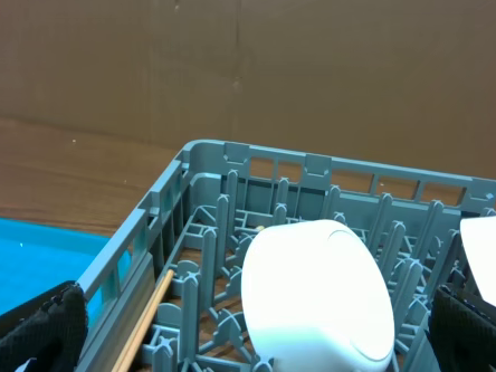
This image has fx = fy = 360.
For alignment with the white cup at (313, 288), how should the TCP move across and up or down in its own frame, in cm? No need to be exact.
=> 3 to the right, 7 down
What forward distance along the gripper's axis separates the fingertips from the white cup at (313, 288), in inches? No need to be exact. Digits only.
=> 3
